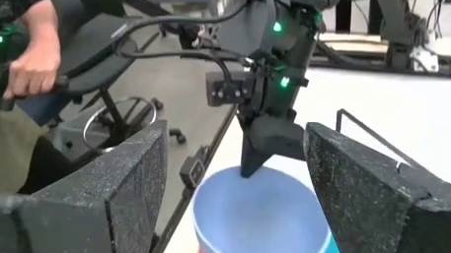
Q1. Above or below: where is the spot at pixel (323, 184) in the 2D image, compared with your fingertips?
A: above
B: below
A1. B

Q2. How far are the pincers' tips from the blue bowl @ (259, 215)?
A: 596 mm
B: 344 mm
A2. B

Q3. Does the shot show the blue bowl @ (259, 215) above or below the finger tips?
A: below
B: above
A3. A

